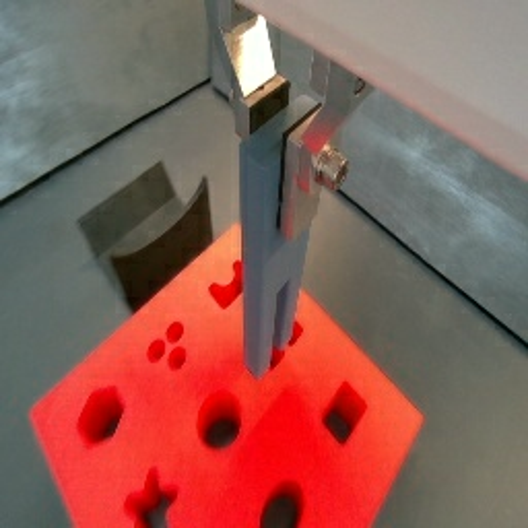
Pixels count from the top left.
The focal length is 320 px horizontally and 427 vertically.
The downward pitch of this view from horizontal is 52 deg.
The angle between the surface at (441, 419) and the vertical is 90 deg.
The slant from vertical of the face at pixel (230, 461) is 89 deg.
